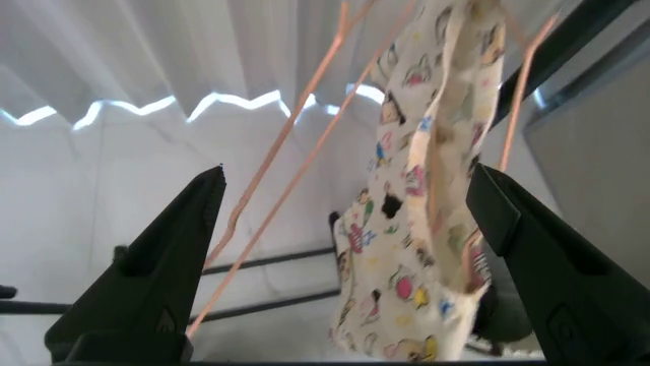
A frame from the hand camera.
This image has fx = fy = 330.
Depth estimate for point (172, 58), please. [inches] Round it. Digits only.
40
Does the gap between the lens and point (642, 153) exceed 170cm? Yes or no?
no
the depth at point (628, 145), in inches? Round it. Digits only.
43
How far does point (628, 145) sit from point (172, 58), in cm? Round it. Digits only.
153
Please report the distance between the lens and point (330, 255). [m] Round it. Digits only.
1.13
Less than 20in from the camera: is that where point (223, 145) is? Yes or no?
no
